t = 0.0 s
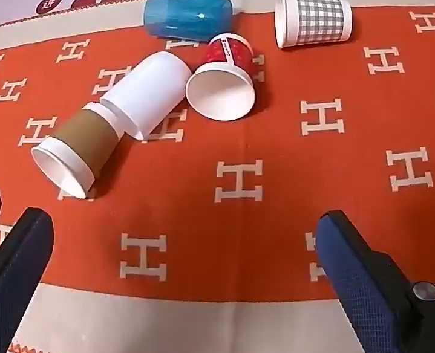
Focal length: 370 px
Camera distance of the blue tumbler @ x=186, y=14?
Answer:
0.444 m
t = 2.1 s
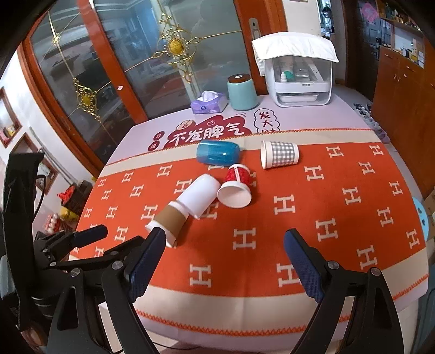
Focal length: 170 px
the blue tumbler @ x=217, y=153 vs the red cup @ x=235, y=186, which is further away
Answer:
The blue tumbler
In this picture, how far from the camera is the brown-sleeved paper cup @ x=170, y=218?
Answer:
0.343 m
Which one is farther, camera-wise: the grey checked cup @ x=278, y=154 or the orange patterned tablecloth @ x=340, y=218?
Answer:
The grey checked cup
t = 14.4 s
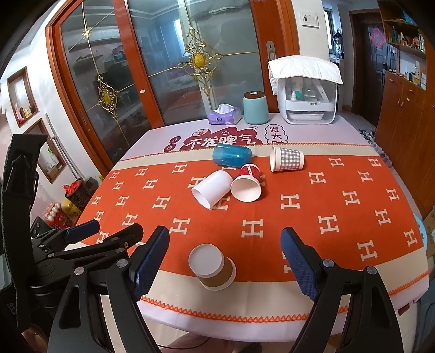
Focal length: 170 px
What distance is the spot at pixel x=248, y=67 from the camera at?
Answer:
0.687 m
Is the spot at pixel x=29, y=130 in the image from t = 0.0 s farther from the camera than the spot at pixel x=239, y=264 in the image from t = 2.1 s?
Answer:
Yes
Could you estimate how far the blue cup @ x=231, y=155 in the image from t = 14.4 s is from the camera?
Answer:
0.490 m
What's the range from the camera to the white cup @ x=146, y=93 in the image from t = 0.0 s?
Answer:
0.385 m
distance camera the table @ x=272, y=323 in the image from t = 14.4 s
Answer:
0.209 m
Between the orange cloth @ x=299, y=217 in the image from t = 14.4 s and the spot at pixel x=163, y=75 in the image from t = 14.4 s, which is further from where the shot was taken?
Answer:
The spot at pixel x=163, y=75 in the image from t = 14.4 s
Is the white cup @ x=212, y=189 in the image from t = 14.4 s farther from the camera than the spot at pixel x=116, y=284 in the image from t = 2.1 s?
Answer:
Yes
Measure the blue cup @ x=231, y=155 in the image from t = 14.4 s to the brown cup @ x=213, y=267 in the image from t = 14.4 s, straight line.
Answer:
0.338 m
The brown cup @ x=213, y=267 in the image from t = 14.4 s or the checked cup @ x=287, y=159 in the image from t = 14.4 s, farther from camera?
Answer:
The checked cup
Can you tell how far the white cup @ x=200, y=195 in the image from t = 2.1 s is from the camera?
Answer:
0.367 m
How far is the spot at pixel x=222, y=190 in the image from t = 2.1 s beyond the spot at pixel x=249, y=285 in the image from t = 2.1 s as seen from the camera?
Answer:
0.078 m
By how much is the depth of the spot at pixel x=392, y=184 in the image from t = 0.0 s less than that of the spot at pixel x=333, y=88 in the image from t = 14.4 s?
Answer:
0.163 m
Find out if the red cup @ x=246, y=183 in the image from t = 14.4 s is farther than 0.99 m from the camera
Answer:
No
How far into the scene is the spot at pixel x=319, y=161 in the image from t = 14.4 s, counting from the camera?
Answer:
0.473 m
